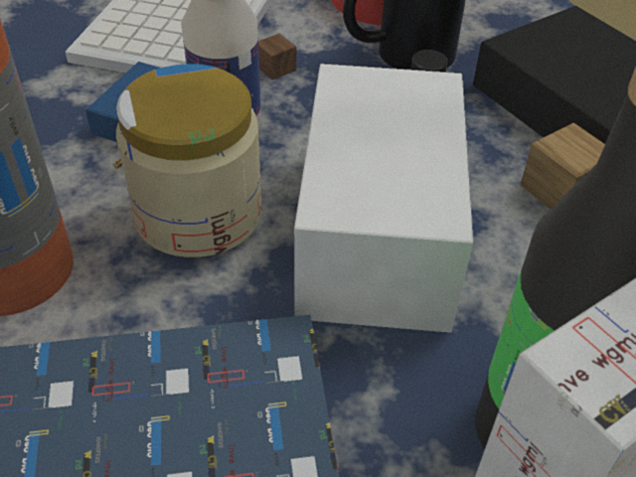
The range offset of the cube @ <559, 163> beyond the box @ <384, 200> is 8.4 centimetres.
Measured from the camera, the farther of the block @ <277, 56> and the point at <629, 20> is the point at <629, 20>.
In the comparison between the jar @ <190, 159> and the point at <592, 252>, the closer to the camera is the point at <592, 252>.
